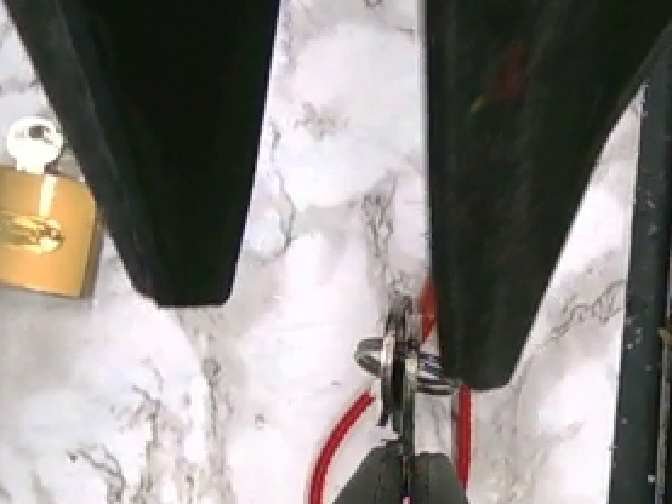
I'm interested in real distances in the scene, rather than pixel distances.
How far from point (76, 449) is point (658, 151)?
27.8 cm

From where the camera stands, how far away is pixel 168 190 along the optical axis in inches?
3.82

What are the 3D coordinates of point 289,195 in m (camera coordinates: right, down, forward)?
(-0.018, -0.023, 0.404)

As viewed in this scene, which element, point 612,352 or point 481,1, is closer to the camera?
point 481,1

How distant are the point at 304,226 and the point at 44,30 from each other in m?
0.318

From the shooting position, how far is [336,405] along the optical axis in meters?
0.389

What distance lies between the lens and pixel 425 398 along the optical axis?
1.282 feet

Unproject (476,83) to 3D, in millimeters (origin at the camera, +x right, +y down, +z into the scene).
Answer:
(11, -12, 71)

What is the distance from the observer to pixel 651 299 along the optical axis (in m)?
0.409

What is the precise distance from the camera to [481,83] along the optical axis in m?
0.071

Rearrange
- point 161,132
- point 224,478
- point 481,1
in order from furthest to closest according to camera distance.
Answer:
point 224,478
point 161,132
point 481,1

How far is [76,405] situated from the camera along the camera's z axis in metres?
0.383

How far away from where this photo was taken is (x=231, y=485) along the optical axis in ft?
1.250

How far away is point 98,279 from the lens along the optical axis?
15.46 inches

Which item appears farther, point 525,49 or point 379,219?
point 379,219

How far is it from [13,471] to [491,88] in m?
0.349

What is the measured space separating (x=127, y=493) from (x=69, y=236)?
0.102m

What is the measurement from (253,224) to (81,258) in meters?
0.068

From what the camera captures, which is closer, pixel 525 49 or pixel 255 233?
pixel 525 49

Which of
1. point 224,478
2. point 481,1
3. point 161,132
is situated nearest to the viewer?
point 481,1

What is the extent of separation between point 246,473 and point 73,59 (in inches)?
12.42

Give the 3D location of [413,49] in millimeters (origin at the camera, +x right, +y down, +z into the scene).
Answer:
(34, -86, 418)

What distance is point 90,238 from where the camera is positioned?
0.383 m
